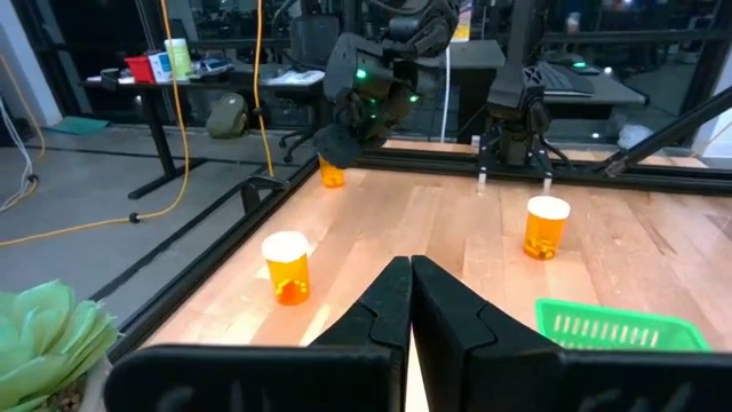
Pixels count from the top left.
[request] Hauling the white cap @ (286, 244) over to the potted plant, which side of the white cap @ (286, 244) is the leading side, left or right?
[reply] left
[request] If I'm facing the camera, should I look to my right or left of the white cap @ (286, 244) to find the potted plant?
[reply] right
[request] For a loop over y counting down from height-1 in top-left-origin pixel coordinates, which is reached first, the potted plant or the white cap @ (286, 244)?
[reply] the potted plant
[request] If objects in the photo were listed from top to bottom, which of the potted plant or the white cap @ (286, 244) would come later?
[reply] the potted plant
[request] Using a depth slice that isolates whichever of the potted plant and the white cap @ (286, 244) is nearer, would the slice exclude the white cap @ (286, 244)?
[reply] yes
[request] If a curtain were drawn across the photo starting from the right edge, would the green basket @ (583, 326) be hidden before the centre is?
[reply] yes
